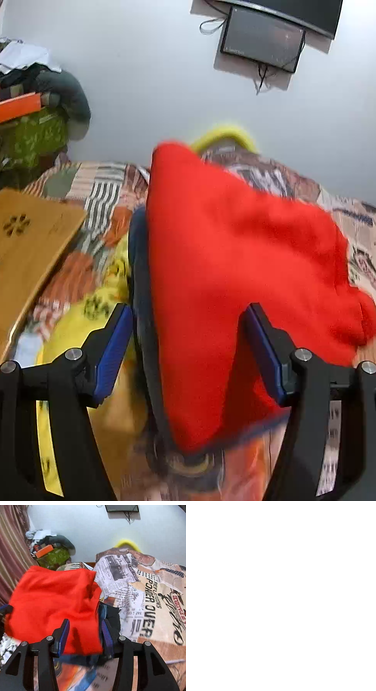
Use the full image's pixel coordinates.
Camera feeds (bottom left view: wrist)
the camera and the newspaper-print sheet near 152,597 more than 50 centimetres apart? Reply YES or NO. NO
the camera and the spot at 151,583 more than 60 centimetres apart? Reply YES or NO. NO
the camera and the spot at 81,600 more than 39 centimetres apart? Reply YES or NO. NO
the camera and the spot at 125,612 more than 50 centimetres apart? Reply YES or NO. NO
the camera and the spot at 80,660 more than 8 centimetres apart? Reply YES or NO. YES
the camera and the spot at 70,538 more than 63 centimetres apart? Reply YES or NO. YES
camera to the spot at 124,615 distance pls
Measure in cm. 31.6 centimetres
